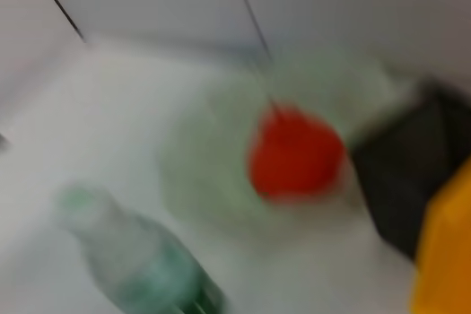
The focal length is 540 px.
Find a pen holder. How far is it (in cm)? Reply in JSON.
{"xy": [399, 179], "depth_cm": 31.1}
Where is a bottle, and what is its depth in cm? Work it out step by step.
Location: (143, 269)
Opposite edges: (108, 298), (165, 227)
Size in the image = sqrt((165 - 108)^2 + (298 - 227)^2) = 91 px
Physical size: about 5.6 cm
Depth = focal length * physical size / size in the image = 540 * 5.6 / 91 = 33.2 cm
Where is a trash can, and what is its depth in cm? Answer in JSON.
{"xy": [466, 287], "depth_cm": 32.9}
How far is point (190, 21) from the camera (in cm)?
67.9
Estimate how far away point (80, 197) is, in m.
0.304
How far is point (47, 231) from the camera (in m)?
0.573
